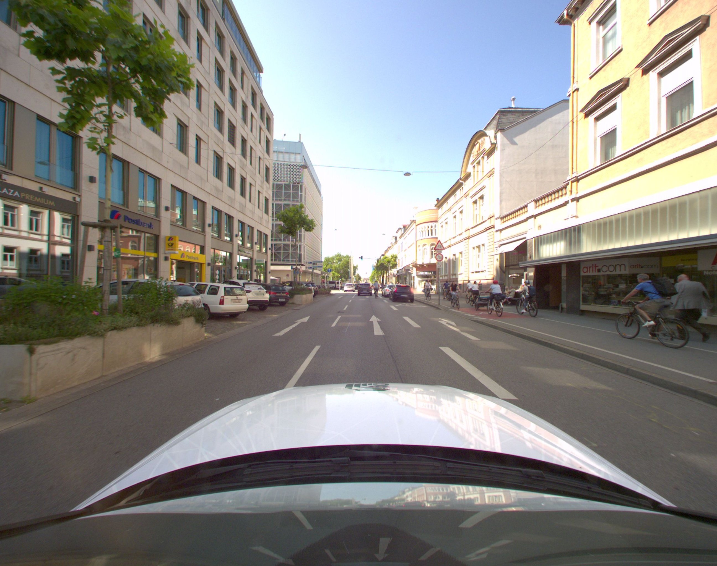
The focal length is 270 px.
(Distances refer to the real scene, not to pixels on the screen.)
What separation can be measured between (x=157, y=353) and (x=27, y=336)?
2134 millimetres

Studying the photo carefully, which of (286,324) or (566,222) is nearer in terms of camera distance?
(286,324)

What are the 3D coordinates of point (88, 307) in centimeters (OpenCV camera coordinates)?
(-487, 45, 476)

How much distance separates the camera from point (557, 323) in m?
10.1

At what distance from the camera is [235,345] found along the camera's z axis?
683 cm

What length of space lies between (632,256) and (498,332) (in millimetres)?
6169

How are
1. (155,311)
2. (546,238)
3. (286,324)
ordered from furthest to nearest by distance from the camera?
(546,238)
(286,324)
(155,311)

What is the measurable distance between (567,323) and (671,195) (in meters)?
5.08

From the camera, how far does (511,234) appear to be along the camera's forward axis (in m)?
18.5

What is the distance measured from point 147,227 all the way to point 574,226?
2354cm

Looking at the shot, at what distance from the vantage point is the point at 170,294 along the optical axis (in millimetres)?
6757

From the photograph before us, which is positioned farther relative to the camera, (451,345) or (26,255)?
(26,255)

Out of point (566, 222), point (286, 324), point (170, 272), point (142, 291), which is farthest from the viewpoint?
point (170, 272)

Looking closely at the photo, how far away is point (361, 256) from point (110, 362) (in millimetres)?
47716

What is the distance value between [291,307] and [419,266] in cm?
3699

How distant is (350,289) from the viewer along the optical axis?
146ft

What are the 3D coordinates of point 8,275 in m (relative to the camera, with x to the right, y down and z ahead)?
(-37.07, -0.65, 27.97)

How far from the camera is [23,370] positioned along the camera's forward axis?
3658 millimetres

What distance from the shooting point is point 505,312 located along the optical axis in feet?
46.4

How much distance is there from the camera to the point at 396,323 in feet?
33.4

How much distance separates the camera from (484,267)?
75.7ft

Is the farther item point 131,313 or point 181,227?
point 181,227

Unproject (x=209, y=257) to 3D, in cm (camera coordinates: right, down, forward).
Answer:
(-1322, -200, 2300)
